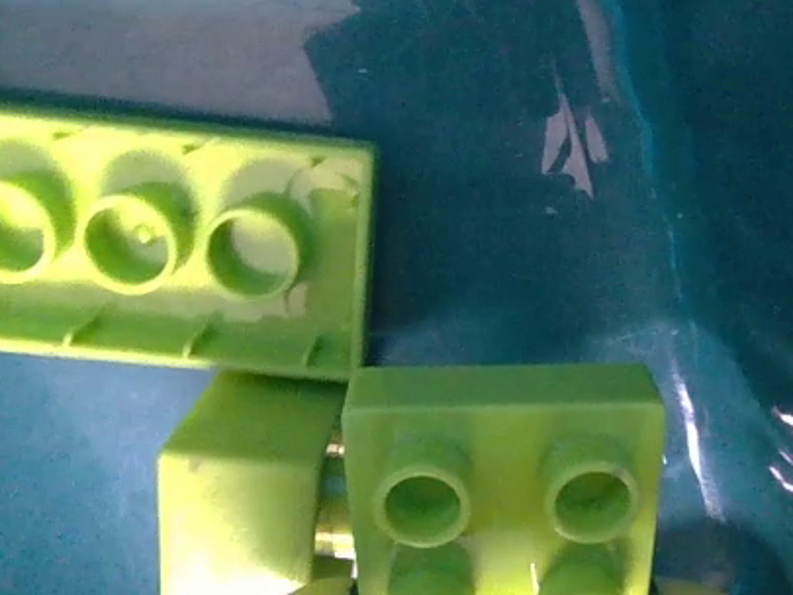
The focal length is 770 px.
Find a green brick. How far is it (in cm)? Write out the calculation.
Position in the image: (502, 525)
Edges: (357, 581), (649, 581)
Size in pixels = 649 - 357 = 292 px
Physical size ≈ 3.1 cm
Distance = focal length * physical size / size in pixels = 770 * 3.1 / 292 = 8.2 cm
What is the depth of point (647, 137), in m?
0.107
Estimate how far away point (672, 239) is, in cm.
11.2
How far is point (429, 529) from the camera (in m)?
0.076
